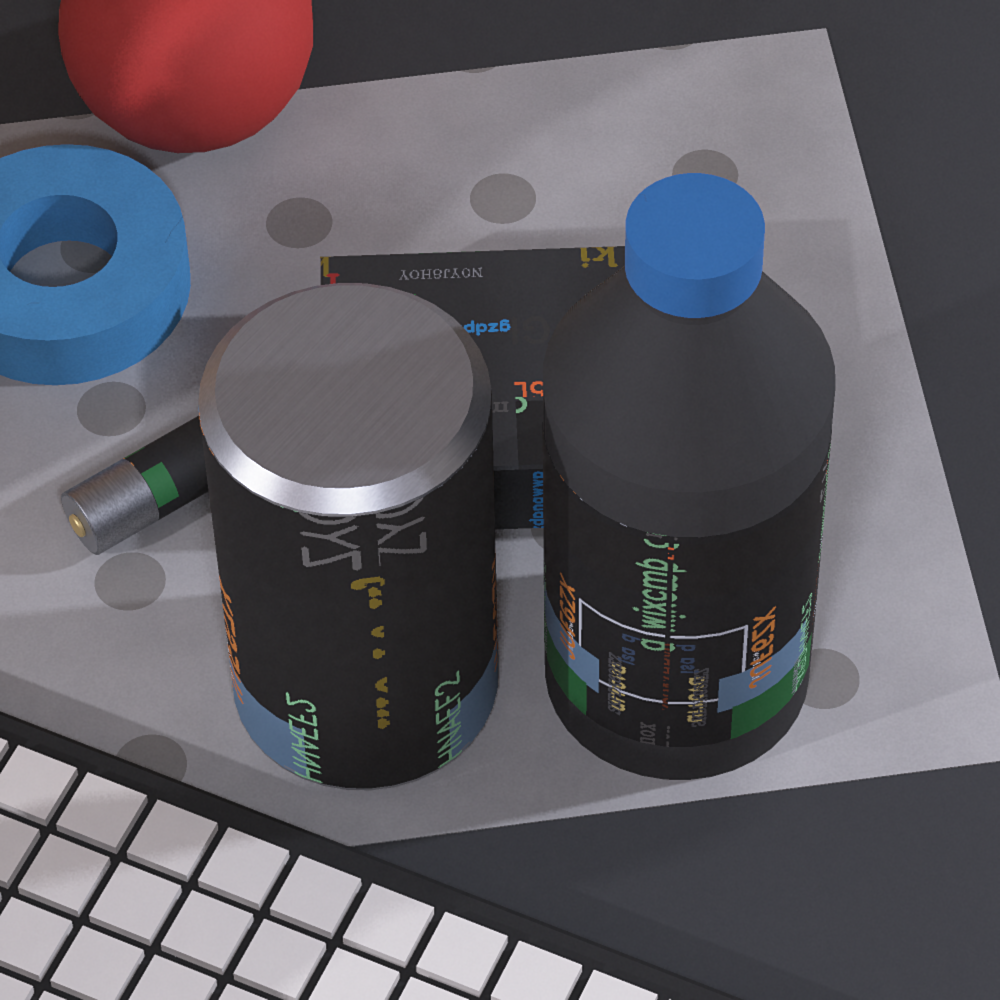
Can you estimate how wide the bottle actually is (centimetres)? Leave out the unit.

6.5

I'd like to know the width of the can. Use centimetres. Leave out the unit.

6.5

